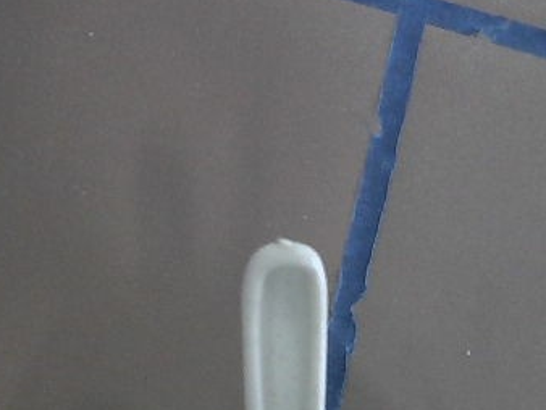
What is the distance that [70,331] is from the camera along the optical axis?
217mm

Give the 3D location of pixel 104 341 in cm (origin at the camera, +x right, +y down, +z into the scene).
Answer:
(-5.0, 4.0, 21.8)

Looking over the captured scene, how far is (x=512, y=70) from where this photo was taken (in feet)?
0.844

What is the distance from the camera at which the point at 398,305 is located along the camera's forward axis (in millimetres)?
235

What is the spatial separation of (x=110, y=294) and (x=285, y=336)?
0.058 metres

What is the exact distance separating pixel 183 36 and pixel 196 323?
0.299 ft

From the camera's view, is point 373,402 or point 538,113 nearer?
point 373,402

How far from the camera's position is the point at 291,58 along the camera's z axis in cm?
24.6

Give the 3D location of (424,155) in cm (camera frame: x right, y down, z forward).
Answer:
(4.8, -1.6, 24.6)

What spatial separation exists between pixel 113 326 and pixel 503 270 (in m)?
0.124

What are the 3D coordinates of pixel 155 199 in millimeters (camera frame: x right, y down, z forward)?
(-36, -2, 229)

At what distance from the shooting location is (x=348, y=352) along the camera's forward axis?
22.9 cm

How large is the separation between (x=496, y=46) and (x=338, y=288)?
0.099 m

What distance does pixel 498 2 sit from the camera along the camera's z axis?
0.261 metres

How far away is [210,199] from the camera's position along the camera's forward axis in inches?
9.14

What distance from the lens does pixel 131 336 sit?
220 mm

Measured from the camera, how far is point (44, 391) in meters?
0.213

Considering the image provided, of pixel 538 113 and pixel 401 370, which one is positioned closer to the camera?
pixel 401 370

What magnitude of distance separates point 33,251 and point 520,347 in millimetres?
154

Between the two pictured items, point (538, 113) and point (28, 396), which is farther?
point (538, 113)

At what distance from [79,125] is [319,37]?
0.268 feet
